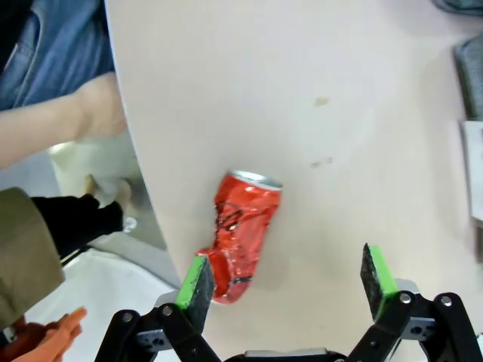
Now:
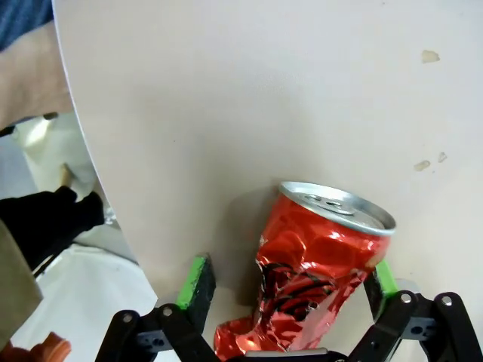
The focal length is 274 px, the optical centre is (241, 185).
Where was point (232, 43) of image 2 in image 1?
[210, 101]
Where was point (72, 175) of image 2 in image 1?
[96, 185]
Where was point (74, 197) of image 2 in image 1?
[97, 204]
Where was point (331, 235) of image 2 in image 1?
[249, 189]
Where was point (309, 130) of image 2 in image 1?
[246, 145]
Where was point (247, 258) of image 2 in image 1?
[215, 213]
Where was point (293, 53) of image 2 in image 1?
[239, 106]
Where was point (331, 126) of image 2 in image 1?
[258, 143]
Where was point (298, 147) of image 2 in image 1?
[241, 153]
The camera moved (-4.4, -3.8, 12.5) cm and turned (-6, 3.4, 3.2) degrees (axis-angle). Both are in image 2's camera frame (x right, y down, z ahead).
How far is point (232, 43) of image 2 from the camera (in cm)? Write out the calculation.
Same point in image 1: (210, 101)
Lens distortion: too large to triangulate
Estimated depth: about 11.3 cm
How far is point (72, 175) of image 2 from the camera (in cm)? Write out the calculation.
Same point in image 1: (96, 185)
Lens distortion: too large to triangulate
Estimated depth: about 102.1 cm
